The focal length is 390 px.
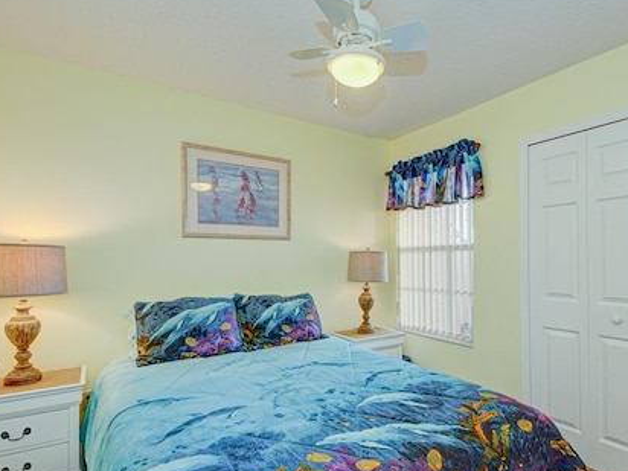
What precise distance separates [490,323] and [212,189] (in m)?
2.41

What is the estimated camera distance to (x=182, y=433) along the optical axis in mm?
1343

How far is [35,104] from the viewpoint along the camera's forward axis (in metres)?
2.63

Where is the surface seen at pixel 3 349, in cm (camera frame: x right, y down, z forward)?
(-183, 69, 247)

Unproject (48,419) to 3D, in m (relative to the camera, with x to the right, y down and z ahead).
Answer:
(-1.37, 0.97, 2.12)

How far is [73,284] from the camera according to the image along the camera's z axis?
8.73ft

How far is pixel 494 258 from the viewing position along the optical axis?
2.90m

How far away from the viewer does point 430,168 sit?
11.1 feet

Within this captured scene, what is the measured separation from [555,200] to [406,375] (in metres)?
1.63

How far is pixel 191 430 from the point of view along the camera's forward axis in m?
1.36

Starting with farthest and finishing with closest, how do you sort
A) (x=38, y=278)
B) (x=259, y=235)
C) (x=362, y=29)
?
1. (x=259, y=235)
2. (x=38, y=278)
3. (x=362, y=29)

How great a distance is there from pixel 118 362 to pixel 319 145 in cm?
235

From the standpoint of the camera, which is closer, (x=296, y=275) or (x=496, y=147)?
(x=496, y=147)

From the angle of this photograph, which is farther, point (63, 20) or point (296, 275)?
point (296, 275)

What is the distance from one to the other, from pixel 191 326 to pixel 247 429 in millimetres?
1220

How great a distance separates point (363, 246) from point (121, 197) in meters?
2.12

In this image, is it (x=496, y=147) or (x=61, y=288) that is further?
(x=496, y=147)

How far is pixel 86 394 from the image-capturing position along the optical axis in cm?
258

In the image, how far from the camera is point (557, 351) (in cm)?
245

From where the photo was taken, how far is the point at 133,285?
2.84 metres

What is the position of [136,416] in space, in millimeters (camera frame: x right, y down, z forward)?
(-665, 693, 1518)

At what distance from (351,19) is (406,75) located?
1100 millimetres

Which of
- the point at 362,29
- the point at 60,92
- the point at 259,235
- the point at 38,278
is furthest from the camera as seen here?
the point at 259,235
